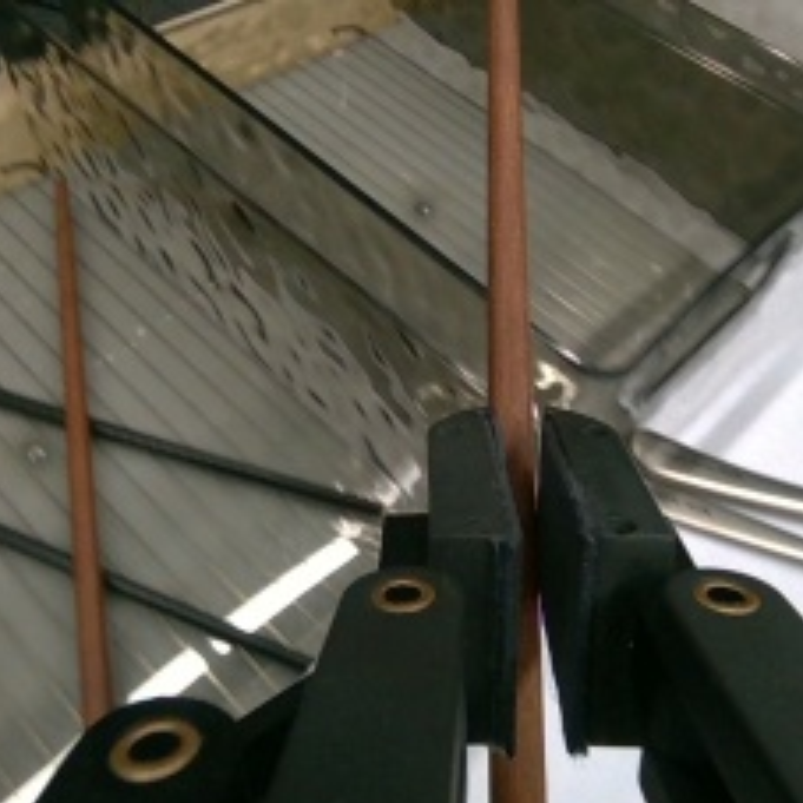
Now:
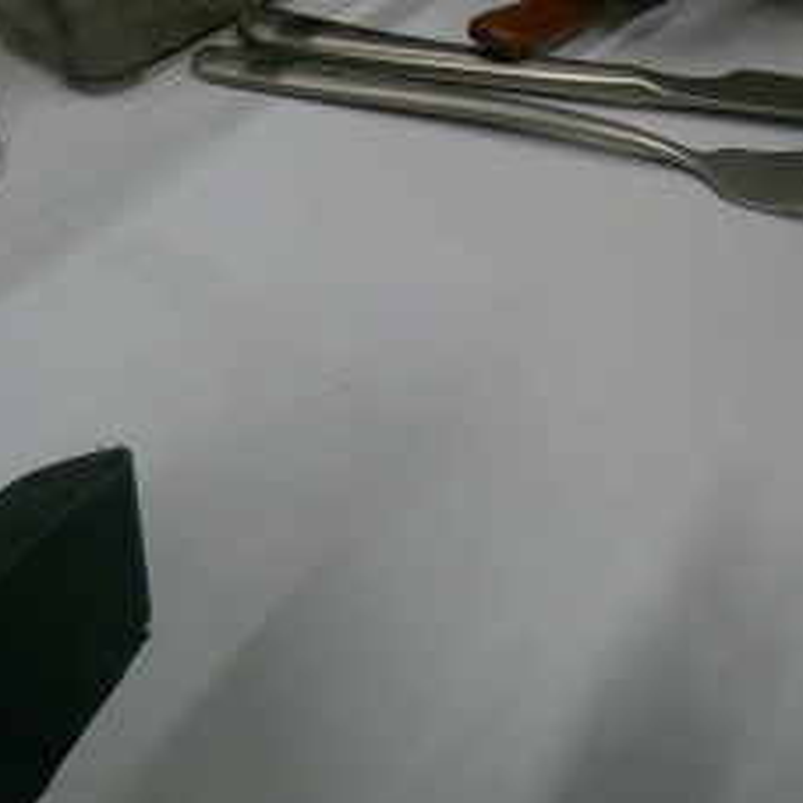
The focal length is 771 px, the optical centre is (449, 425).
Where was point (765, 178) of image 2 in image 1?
out of view
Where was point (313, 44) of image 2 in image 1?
[687, 478]
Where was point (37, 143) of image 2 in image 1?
hidden
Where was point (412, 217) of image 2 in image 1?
hidden
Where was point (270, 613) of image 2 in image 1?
out of view
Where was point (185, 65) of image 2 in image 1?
hidden
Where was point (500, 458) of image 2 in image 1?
out of view
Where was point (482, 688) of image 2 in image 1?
out of view
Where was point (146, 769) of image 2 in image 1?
out of view
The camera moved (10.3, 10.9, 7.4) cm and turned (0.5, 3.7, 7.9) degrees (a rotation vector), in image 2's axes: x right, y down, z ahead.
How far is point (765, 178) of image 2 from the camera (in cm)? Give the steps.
Match in image 1: out of view, so can't triangulate
Depth by eye ≈ 19.0 cm
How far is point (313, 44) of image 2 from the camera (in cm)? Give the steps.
Match in image 1: (687, 478)
Lens distortion: small
Without the rotation = (687, 478) rotated by (-0.5, -3.7, -7.9) degrees = (639, 454)
Parallax in y = 454 - 44 = 410 px
Pixels from centre = 454 - 425 = 29 px
Depth = (focal length × move down - pixels from centre × move ahead) / parallax = (771 × 10.9 - 29 × 7.4) / 410 = (8403.9 - 214.6) / 410 = 8189.3 / 410 = 20.0 cm
